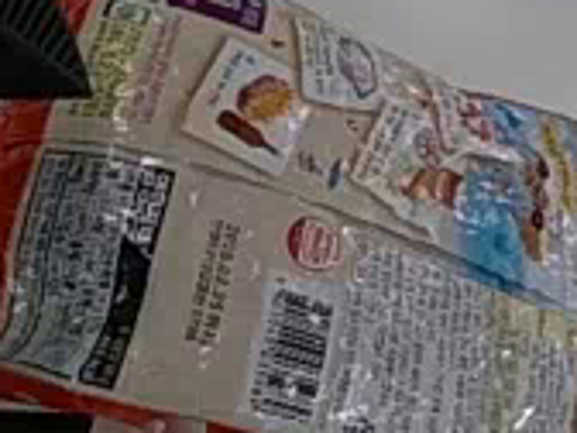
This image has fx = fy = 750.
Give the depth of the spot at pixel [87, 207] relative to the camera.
approximately 0.185 m
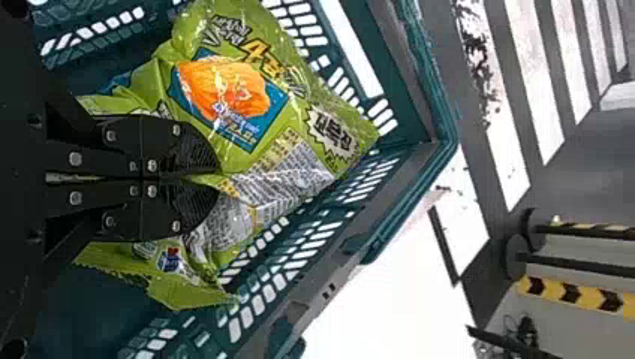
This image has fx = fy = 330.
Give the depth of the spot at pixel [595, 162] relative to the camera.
approximately 3.425 m
